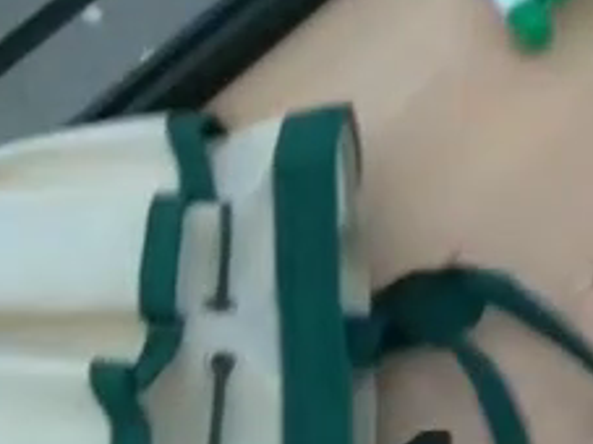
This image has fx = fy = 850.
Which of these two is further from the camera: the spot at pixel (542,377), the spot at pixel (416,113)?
the spot at pixel (416,113)
